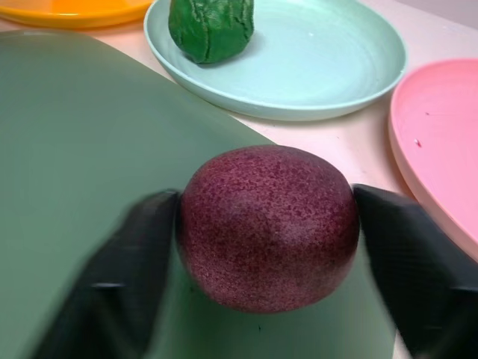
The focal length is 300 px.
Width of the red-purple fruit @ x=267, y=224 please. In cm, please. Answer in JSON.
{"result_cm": 5.5}
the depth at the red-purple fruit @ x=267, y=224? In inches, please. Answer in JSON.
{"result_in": 3.1}
